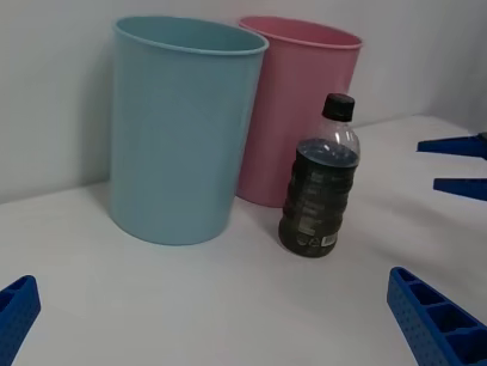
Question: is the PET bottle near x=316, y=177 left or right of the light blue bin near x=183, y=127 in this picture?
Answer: Right

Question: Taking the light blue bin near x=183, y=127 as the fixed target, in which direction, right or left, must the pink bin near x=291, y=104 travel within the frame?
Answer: Left

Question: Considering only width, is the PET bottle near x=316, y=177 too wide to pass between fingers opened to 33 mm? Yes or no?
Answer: Yes

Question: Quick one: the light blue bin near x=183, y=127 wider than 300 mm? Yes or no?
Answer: No

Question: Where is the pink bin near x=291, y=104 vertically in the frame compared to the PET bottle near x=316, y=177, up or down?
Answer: Up

